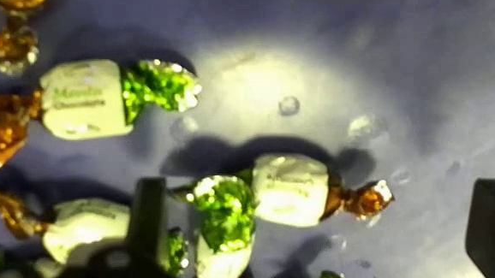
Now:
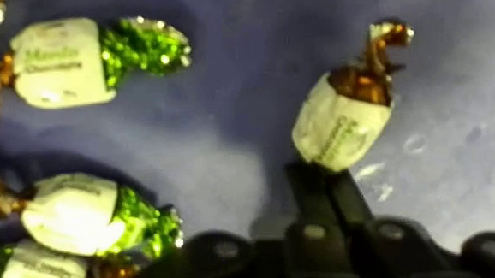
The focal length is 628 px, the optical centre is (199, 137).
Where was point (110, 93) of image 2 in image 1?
[129, 127]
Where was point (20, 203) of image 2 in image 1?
[42, 225]
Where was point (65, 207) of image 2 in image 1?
[83, 229]
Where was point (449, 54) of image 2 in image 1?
[431, 96]
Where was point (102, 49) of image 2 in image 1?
[122, 88]
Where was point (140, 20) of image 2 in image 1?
[156, 62]
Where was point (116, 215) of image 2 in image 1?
hidden
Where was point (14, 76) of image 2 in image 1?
[43, 111]
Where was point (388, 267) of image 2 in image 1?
on the gripper
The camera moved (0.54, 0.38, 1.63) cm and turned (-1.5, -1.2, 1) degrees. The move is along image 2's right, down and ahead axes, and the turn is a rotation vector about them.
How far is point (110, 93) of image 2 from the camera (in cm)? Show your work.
In image 1: (129, 127)
Lens distortion: small
Corrected for the turn = (129, 127) rotated by (1.5, 1.2, -1) degrees = (142, 112)
Disparity in x = 142 - 110 = 32 px
Pixels from centre = 142 - 199 = -57 px
Depth = (focal length * move right - pixels from centre * move ahead) / disparity = (628 * 0.54 - (-57) * 1.63) / 32 = (339.12 - (-92.91)) / 32 = 432.03 / 32 = 13.5 cm
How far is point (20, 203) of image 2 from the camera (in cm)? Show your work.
In image 1: (42, 225)
Lens distortion: small
Corrected for the turn = (42, 225) rotated by (1.5, 1.2, -1) degrees = (58, 210)
Disparity in x = 58 - 20 = 38 px
Pixels from centre = 58 - 199 = -141 px
Depth = (focal length * move right - pixels from centre * move ahead) / disparity = (628 * 0.54 - (-141) * 1.63) / 38 = (339.12 - (-229.83)) / 38 = 568.95 / 38 = 15.0 cm
